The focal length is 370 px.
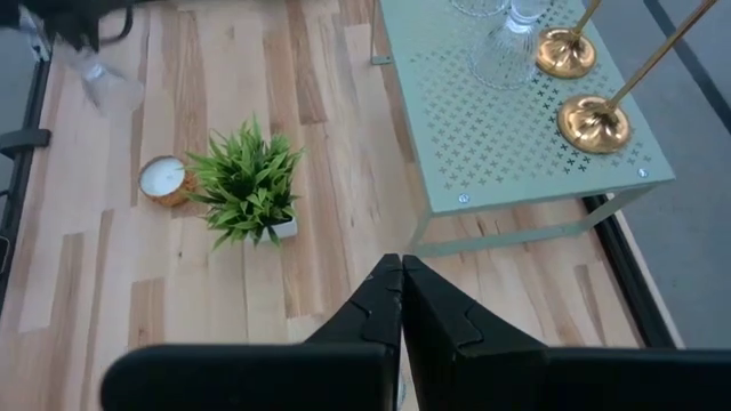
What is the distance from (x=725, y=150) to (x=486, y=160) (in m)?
1.838

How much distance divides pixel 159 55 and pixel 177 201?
26.8cm

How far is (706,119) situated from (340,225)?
6.284 ft

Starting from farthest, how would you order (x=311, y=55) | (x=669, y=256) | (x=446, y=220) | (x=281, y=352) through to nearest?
(x=669, y=256) → (x=311, y=55) → (x=446, y=220) → (x=281, y=352)

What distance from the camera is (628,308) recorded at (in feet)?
1.440

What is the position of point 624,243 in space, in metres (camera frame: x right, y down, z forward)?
(0.320, 0.046, 0.452)

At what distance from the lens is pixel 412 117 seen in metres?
0.355

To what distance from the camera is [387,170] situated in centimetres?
50.7

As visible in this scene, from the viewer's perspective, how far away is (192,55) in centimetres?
57.5

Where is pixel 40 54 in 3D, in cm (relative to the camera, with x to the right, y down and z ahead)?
(-49.7, -23.3, 56.1)

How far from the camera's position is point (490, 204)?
12.71 inches

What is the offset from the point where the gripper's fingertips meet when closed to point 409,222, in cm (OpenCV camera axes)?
(4.7, 0.2, 37.1)

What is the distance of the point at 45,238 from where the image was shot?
45.6 centimetres

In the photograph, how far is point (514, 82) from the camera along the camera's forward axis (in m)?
0.369

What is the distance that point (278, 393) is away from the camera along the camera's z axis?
0.116 ft

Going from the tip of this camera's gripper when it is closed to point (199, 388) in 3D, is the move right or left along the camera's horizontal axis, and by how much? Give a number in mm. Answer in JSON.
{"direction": "left", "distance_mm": 27}

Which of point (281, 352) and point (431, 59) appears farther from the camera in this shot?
point (431, 59)

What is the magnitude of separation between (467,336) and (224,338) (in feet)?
1.374

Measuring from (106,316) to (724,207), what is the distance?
1976 mm

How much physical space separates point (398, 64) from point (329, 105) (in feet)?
0.607

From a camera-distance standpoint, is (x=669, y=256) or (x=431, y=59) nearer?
(x=431, y=59)

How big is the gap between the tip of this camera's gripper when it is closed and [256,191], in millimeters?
257

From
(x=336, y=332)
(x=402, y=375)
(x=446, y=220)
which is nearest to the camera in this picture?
(x=336, y=332)

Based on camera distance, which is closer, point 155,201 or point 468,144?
point 468,144

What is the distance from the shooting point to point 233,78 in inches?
22.01

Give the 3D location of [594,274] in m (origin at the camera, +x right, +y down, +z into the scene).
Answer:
(0.284, 0.085, 0.454)

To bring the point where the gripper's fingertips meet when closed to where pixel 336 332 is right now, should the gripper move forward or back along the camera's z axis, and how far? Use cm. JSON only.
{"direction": "back", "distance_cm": 4.8}
